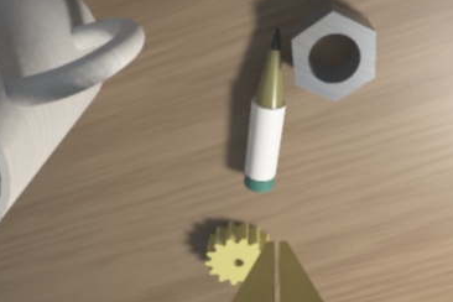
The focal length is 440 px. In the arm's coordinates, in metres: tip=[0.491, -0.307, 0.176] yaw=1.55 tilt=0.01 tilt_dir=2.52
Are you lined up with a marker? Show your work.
Marker: pixel (265, 124)
Going straight down, the gripper lands at: (275, 97)
Error right in the image ~ -0.006 m
Error up in the image ~ -0.014 m
Image right, in the arm's axes = (cos(yaw), sin(yaw)) = (cos(1.55), sin(1.55)) = (0.021, 1.000)
Image up, in the arm's axes = (-sin(yaw), cos(yaw)) = (-1.000, 0.021)
Move = error right * image right + error up * image up = -0.006 * (0.021, 1.000) + (-0.014) * (-1.000, 0.021) = (0.014, -0.006) m
Target = tip + move = (0.491, -0.307) + (0.014, -0.006) = (0.505, -0.313) m
Distance to move = sqrt(0.014**2 + (-0.006)**2) = 0.015 m
Lined up (within 0.02 m)? 0.015 < 0.02, so yes
